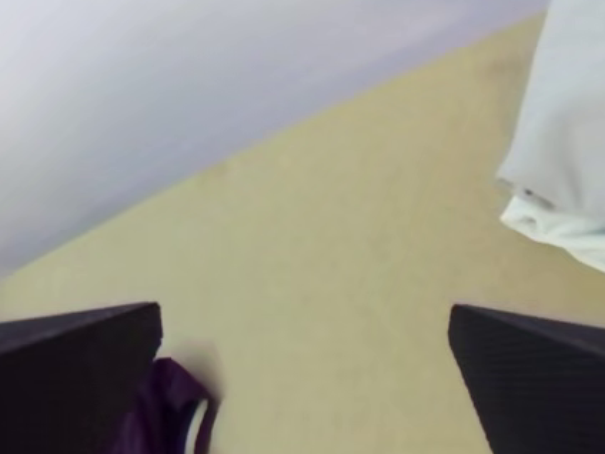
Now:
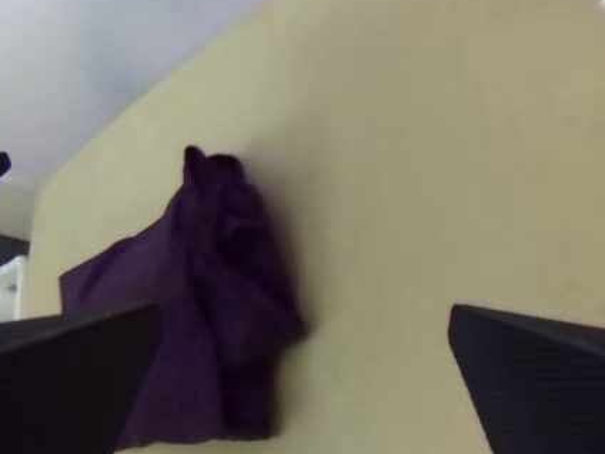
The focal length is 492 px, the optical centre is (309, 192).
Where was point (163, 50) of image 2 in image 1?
[122, 175]
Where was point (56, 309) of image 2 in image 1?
hidden
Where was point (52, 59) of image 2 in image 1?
[18, 167]
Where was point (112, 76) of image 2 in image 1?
[72, 190]
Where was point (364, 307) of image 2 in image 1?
[293, 445]
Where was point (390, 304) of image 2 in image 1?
[313, 445]
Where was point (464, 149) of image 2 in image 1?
[379, 327]
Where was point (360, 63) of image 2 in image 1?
[299, 238]
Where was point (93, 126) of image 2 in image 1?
[50, 231]
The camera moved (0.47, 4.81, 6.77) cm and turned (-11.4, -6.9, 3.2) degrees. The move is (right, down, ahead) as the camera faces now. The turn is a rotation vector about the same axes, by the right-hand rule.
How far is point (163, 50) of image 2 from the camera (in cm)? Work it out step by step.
Same point in image 1: (122, 175)
Lens distortion: too large to triangulate
Depth by eye ≈ 67.8 cm
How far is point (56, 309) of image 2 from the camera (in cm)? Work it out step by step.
Same point in image 1: hidden, so can't triangulate
Depth by eye ≈ 60.6 cm
